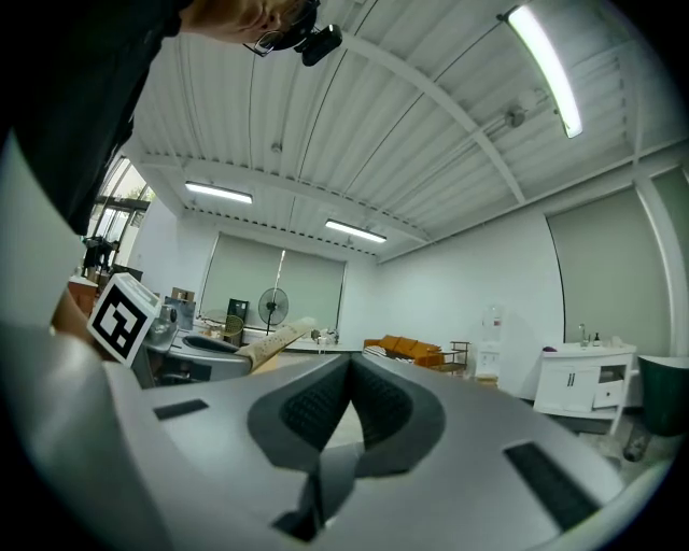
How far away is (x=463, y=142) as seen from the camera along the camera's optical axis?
1219 millimetres

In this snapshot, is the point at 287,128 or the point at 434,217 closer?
the point at 287,128

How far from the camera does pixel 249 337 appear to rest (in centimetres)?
318.4

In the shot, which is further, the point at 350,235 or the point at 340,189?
the point at 350,235

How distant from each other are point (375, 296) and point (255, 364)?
4.835 m

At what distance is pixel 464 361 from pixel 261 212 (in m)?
4.813

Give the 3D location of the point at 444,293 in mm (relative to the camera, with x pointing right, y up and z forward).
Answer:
(1860, -405, 2889)

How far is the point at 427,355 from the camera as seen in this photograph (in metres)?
2.127

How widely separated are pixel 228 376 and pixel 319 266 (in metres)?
4.402

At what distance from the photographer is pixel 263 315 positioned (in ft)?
10.586

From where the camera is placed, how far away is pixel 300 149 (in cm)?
169.6

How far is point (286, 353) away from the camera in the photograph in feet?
10.810

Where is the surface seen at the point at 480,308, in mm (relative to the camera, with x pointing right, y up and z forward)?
(2128, -579, 2164)

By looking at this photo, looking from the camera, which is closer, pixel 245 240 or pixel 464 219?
pixel 464 219

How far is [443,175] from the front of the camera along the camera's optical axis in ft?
5.965

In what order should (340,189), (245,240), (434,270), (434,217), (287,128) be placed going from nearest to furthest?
1. (287,128)
2. (340,189)
3. (434,217)
4. (434,270)
5. (245,240)

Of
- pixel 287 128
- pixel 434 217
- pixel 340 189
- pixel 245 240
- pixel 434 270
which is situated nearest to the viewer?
pixel 287 128

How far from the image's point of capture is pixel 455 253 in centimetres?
280.3

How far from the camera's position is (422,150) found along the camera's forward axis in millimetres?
1524

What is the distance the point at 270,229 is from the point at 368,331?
3.935 meters

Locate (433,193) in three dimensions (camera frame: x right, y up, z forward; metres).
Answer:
(1.290, 1.214, 2.170)

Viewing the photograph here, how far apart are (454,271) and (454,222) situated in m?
0.949

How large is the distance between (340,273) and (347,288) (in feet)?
1.577
